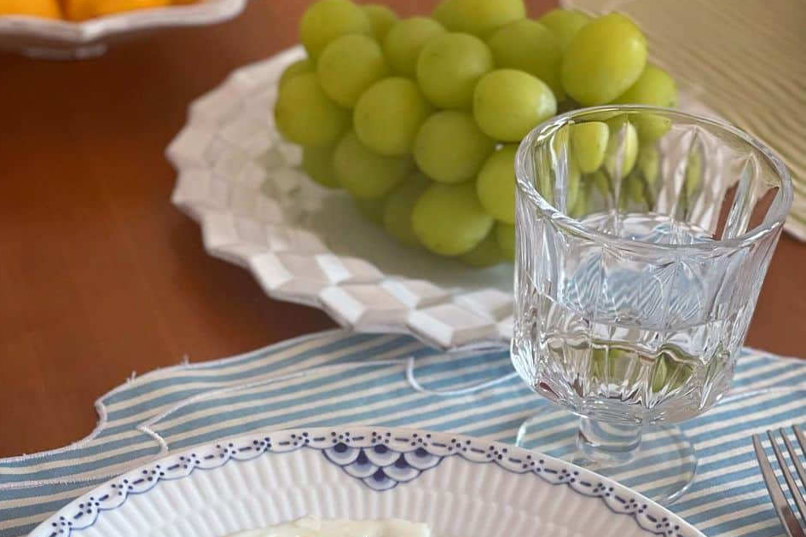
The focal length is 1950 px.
For the bunch of green grapes at x=455, y=106 and the glass on far table at x=635, y=282, whose distance to the camera is larger?
Options: the bunch of green grapes | the glass on far table
Answer: the bunch of green grapes
Can you tell how far the white ceramic plate at x=319, y=228 is from the camera?
Options: 389 millimeters | 711 millimeters
Answer: 711 millimeters
More than 2000 millimeters between the camera and point x=142, y=104?
Options: Yes | No
Answer: No
camera to point x=10, y=155 distance pls
Options: 448 millimeters | 757 millimeters
Answer: 757 millimeters
Tell me the distance from the camera to point x=34, y=20.
Options: 737 millimeters | 180 millimeters | 89 millimeters | 364 millimeters
Answer: 737 millimeters
The bunch of green grapes at x=455, y=106 is how far from the white ceramic plate at x=319, y=228?
Options: 46 millimeters | 73 millimeters
Answer: 73 millimeters
I want to know how far point x=470, y=149 is from the camera.
Options: 664 millimeters | 1027 millimeters
Answer: 664 millimeters
Work out how far point x=142, y=104 is from the glass on far table at x=635, y=282.
Options: 295 millimeters | 200 millimeters
Answer: 295 millimeters
